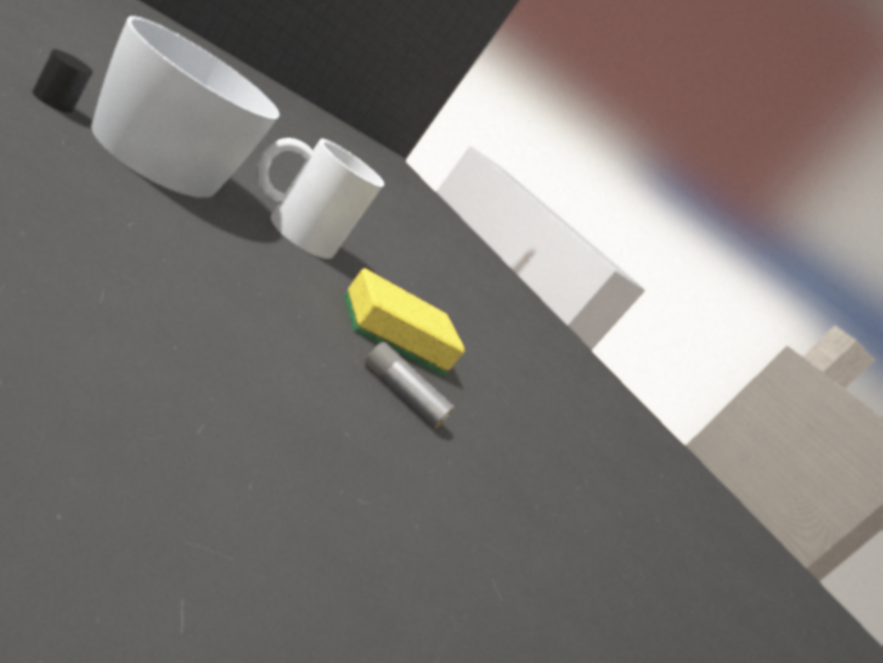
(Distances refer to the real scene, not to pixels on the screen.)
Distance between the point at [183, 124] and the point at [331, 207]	14.6 cm
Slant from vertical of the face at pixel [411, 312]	89°
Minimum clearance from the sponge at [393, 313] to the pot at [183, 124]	13.5 cm
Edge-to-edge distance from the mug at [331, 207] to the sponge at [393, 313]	6.2 cm
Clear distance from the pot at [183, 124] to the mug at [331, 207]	1.3 cm
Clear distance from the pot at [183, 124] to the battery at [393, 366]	19.8 cm
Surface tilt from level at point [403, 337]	89°
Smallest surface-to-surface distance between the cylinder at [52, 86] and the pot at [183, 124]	1.0 cm
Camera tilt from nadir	73°
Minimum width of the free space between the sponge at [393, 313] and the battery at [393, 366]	3.2 cm
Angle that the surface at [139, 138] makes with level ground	81°
